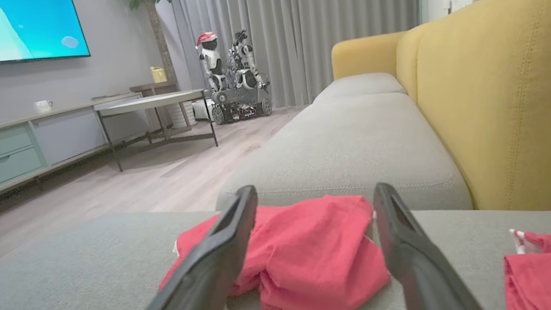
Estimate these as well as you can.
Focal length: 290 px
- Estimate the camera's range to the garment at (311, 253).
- 0.242 m, roughly.
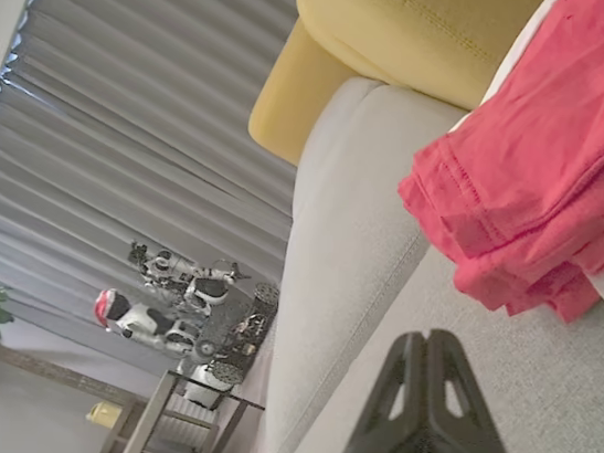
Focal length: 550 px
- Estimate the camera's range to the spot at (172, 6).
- 3.685 m, roughly.
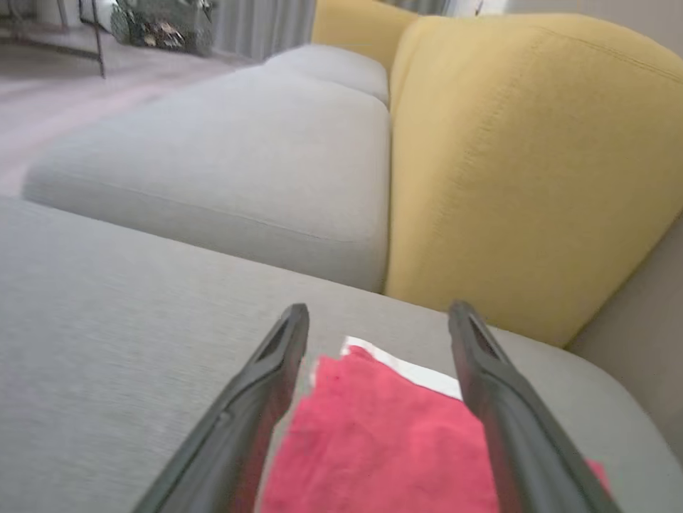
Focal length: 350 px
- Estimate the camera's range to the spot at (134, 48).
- 2.676 m, roughly.
